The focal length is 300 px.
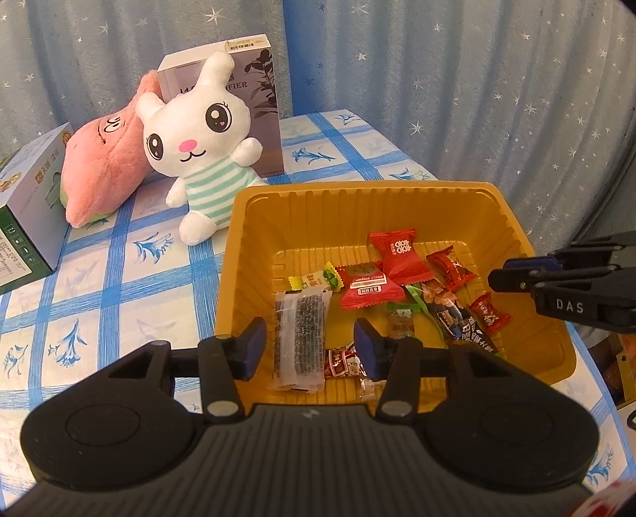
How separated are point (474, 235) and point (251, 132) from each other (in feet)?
0.963

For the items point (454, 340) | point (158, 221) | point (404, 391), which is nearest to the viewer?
point (404, 391)

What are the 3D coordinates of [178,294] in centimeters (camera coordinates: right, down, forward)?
(-13.5, 4.4, 28.1)

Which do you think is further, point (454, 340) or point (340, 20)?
point (340, 20)

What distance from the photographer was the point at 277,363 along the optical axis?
0.215 m

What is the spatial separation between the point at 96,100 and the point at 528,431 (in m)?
0.731

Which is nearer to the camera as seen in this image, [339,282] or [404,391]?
[404,391]

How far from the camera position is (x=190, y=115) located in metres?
0.249

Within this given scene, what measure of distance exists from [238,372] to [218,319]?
104mm

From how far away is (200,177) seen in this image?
28.3 centimetres

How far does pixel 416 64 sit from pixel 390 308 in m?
0.509

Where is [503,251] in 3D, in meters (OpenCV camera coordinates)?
(0.192, -0.001, 0.250)

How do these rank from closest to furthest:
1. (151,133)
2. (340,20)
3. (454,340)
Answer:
(454,340)
(151,133)
(340,20)

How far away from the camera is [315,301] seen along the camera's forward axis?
23.9cm

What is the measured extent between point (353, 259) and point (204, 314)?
156 millimetres

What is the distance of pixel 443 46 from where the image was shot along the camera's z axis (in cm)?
44.5

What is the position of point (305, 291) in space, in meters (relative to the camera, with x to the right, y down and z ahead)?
(-0.004, 0.034, 0.251)

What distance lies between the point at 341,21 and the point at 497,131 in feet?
1.604

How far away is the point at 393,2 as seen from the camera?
14.37 inches

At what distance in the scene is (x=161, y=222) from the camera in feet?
1.154

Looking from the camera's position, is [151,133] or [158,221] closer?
[151,133]

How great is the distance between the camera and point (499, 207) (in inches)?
10.17

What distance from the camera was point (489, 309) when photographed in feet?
0.764
